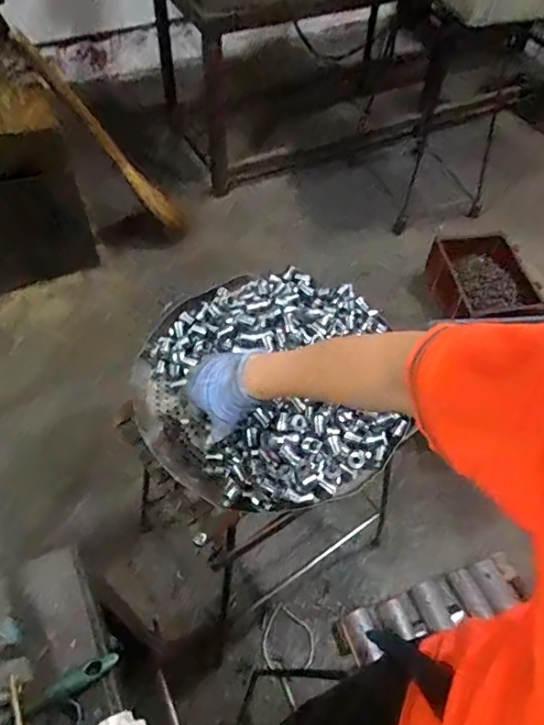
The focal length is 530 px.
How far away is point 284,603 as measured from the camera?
3.911 ft

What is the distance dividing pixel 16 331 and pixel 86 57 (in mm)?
1382

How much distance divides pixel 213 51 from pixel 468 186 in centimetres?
106.4

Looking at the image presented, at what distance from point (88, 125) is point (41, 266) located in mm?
477

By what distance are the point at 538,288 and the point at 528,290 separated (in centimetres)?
2.6

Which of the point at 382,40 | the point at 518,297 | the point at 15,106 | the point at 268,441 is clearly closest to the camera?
the point at 268,441

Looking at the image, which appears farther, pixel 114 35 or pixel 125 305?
pixel 114 35

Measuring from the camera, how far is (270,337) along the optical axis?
71.7 cm

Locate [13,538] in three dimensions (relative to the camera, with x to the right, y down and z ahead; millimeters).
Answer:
(-629, 430, 1273)

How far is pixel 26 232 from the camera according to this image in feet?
5.41

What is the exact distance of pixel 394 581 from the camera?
1.26 metres

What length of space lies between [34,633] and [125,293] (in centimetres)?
142.4

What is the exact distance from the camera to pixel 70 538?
1.34 m

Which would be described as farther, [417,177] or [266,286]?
[417,177]

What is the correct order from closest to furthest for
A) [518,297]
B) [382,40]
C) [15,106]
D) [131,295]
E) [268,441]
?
[268,441], [15,106], [518,297], [131,295], [382,40]

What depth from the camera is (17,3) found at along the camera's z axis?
2.20 metres

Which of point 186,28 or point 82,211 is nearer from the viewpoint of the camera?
point 82,211

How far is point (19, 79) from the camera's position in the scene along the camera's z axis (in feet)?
4.43

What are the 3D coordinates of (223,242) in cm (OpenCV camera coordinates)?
(-18.3, -44.5, 199.9)

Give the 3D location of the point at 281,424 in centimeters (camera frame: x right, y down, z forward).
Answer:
(1.2, 7.9, 66.9)

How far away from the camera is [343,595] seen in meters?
1.23

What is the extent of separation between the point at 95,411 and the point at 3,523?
0.39 meters

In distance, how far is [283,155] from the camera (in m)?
2.10
